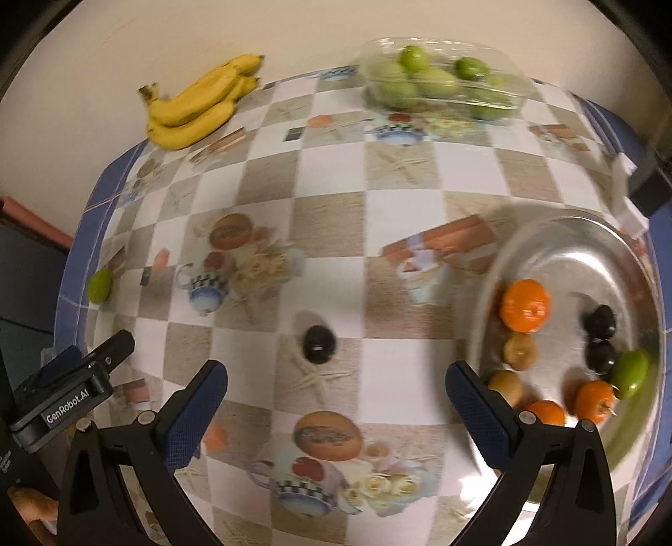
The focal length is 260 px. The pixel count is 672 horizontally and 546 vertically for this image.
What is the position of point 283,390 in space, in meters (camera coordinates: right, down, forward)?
(-0.040, 0.079, 0.185)

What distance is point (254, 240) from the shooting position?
22.5 cm

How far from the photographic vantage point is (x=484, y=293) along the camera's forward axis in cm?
14.0

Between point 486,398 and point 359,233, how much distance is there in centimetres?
15.8

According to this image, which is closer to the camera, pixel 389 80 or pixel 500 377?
pixel 500 377

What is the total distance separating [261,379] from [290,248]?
0.362 ft

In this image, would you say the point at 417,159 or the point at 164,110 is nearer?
the point at 417,159

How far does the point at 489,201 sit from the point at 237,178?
256 mm

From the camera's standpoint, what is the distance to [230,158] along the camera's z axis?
26.7 centimetres

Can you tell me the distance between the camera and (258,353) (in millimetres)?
197

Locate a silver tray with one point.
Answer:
(558, 244)

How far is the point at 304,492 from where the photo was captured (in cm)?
15.7

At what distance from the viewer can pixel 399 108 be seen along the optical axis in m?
0.233

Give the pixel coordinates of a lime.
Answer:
(629, 374)

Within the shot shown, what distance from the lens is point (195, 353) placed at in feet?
0.694

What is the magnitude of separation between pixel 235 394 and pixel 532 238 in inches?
10.34

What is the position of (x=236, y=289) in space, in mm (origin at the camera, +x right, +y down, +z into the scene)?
(-87, 1, 217)

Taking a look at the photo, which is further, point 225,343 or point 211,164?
point 211,164

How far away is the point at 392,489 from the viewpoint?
0.477ft
